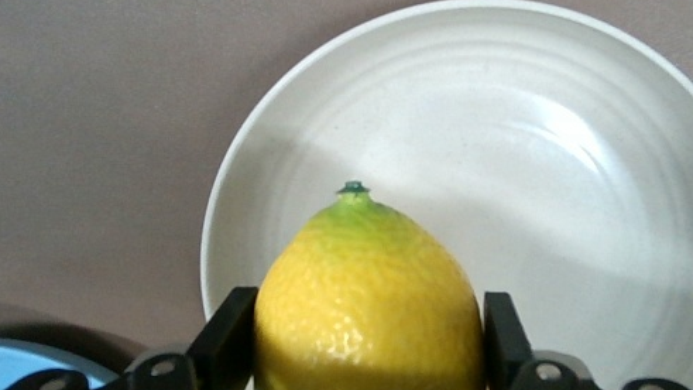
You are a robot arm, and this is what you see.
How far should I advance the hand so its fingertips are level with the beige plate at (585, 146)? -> It's 4.3cm.
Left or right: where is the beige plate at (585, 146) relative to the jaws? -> Looks like right.
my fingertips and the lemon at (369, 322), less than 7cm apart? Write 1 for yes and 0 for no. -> 1
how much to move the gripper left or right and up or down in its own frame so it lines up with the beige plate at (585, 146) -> It's 7.7cm right and 5.0cm up in the gripper's frame.
